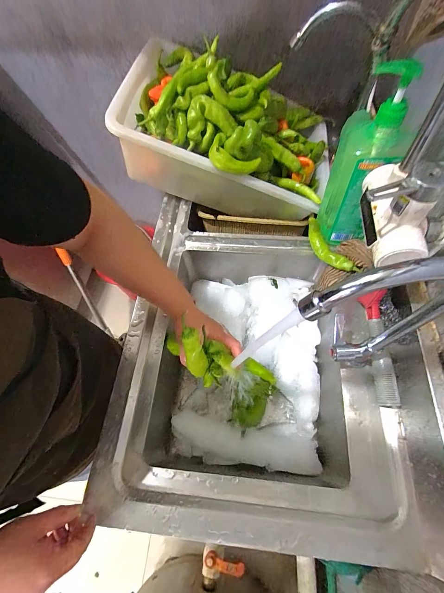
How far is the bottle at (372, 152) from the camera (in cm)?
44.3
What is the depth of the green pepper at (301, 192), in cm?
58.8
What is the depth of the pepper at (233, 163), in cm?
51.6
